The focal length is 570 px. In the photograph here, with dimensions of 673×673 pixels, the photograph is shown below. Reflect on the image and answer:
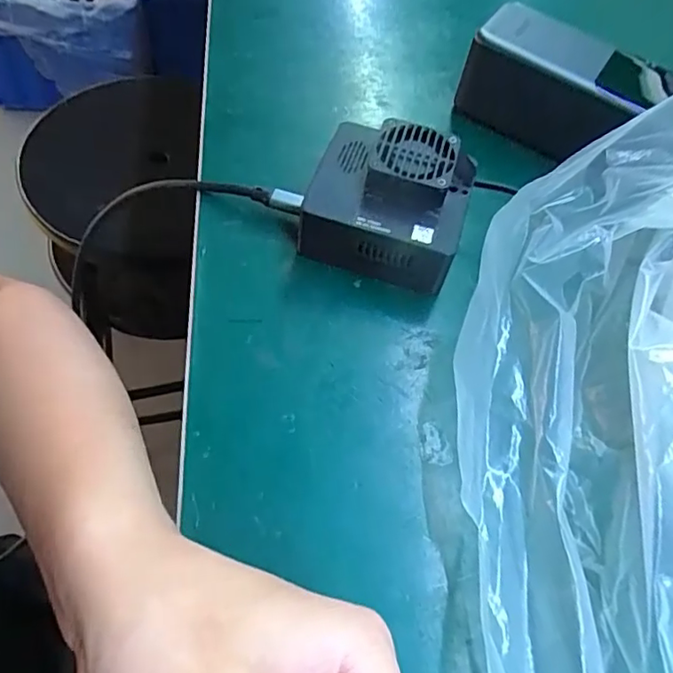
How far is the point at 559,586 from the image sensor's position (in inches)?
8.07

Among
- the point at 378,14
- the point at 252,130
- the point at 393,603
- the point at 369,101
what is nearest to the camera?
the point at 393,603

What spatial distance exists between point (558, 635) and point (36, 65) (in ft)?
5.477

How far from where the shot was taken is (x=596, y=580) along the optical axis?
0.221 m

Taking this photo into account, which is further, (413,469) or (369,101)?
(369,101)

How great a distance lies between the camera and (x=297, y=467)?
0.237m

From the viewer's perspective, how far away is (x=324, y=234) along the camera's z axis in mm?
280

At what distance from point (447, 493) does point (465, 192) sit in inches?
5.85

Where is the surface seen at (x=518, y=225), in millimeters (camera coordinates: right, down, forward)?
(84, -50, 263)

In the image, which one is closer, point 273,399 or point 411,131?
point 273,399

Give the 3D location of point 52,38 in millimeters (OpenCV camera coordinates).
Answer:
(-674, -706, 1399)

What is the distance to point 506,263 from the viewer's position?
261 millimetres

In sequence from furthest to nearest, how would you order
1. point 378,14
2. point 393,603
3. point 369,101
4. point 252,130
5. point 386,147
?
point 378,14 → point 369,101 → point 252,130 → point 386,147 → point 393,603

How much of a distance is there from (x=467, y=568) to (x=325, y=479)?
0.219 feet

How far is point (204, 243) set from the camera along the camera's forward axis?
0.967 feet

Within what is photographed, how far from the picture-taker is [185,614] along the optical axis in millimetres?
145

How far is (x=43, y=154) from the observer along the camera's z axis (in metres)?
0.717

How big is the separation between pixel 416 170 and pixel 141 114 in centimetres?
54.2

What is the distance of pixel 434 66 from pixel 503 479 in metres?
0.295

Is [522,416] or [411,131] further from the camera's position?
[411,131]

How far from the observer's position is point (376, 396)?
0.851 feet

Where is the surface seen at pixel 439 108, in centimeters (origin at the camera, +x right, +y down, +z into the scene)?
(6.9, -15.3, 39.0)
